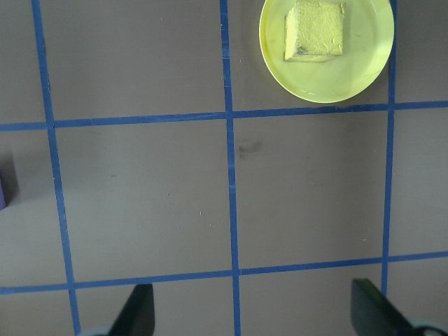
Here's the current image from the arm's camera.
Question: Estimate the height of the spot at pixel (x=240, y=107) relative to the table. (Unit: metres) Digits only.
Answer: 0.000

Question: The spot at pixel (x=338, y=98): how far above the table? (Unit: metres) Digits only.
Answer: 0.017

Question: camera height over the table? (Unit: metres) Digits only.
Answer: 0.456

